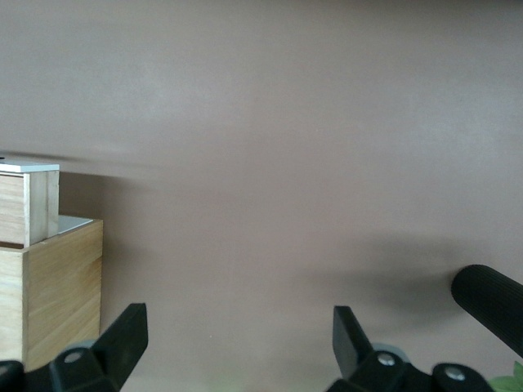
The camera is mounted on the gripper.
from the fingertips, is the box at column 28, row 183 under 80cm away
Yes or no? Yes.
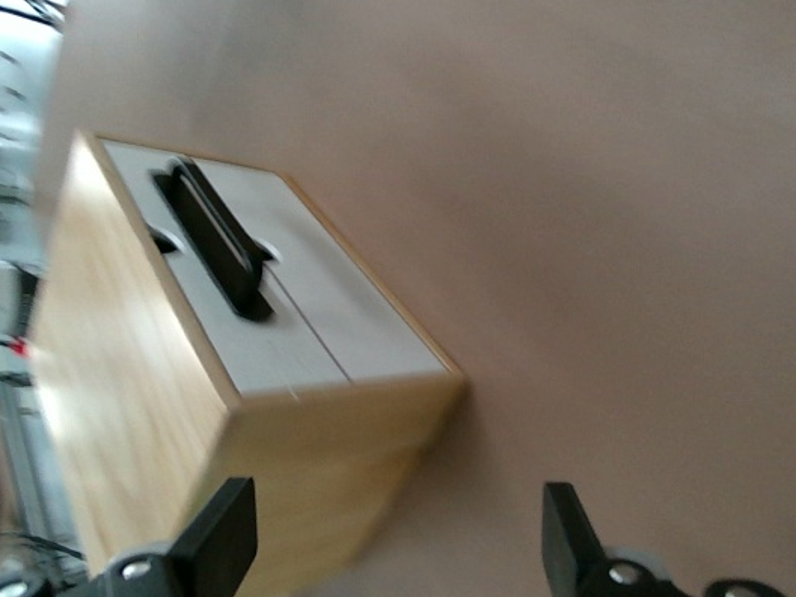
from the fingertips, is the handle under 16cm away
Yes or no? No.
